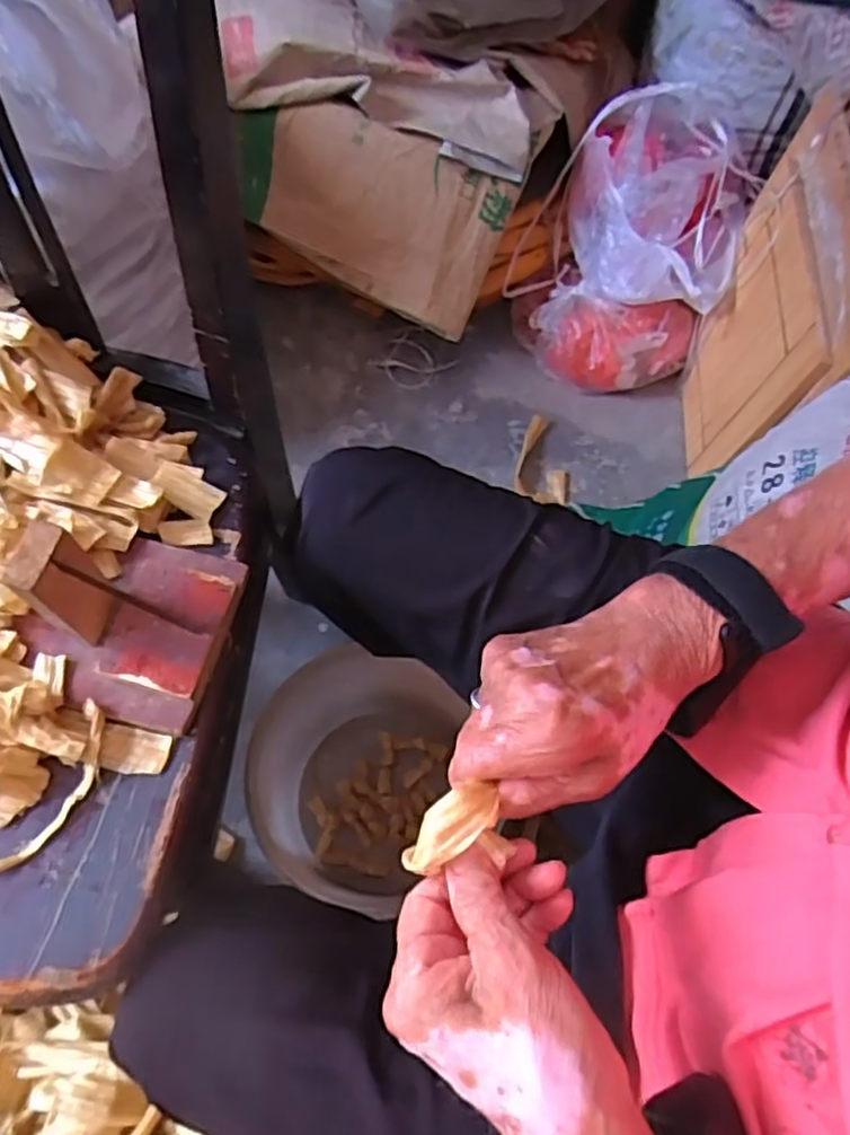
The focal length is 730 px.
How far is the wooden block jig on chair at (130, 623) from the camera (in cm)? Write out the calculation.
Opposite edges: (13, 587), (224, 644)
Actual size: about 13.2 cm
Size in pixels = sqrt((224 - 13)^2 + (644 - 587)^2) = 219 px
Distance from the camera = focal length * actual size / size in pixels = 730 * 13.2 / 219 = 44.0 cm
